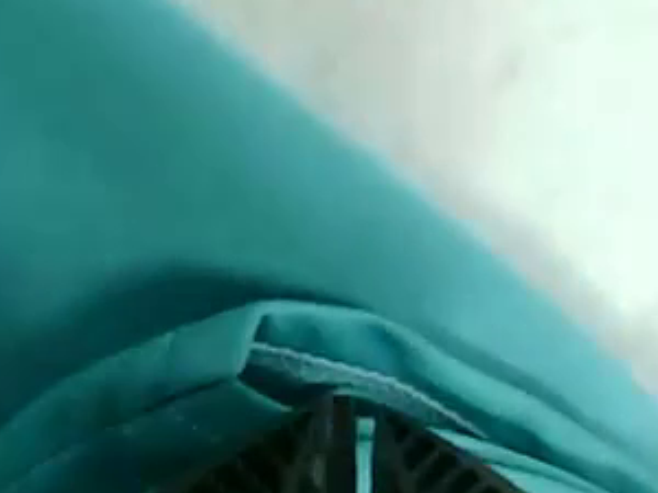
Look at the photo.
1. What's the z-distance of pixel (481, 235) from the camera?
5.7 inches
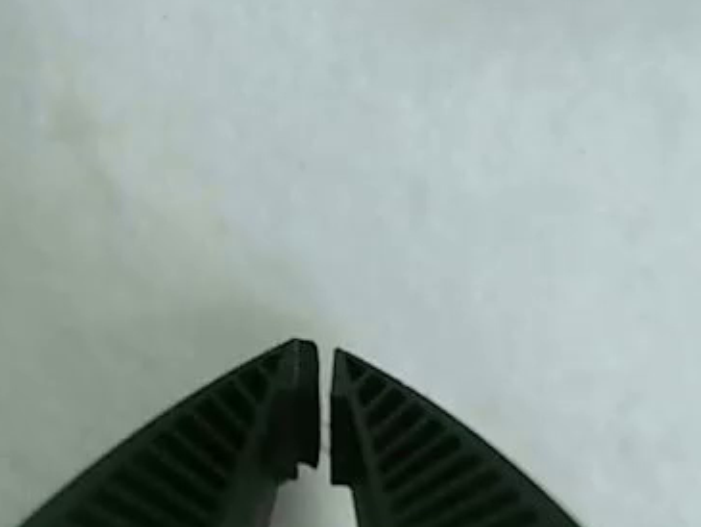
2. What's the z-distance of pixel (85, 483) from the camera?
3.8 inches
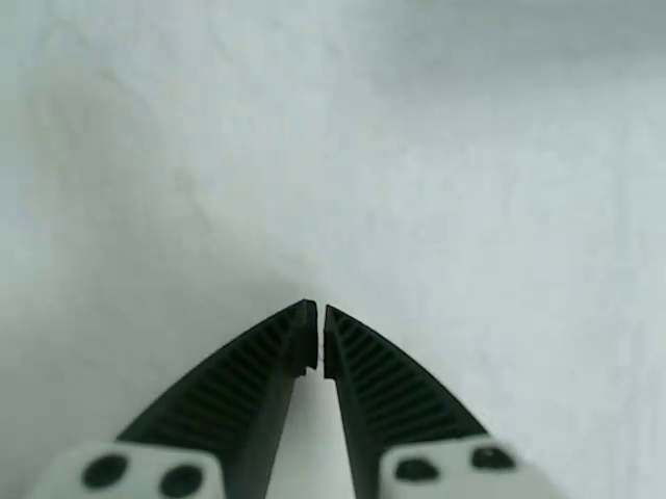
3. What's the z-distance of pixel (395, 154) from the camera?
5.7 inches
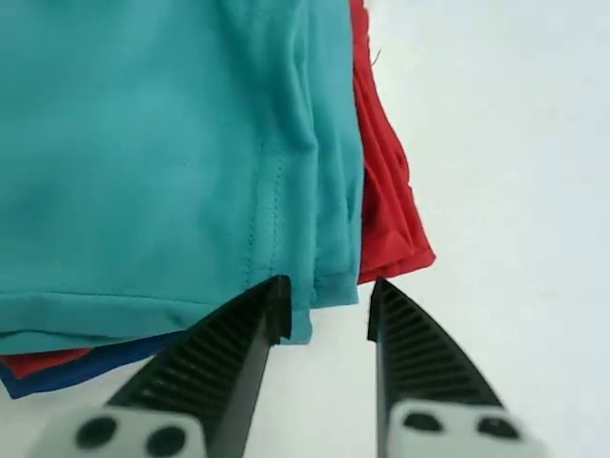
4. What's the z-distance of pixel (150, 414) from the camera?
3.1 inches
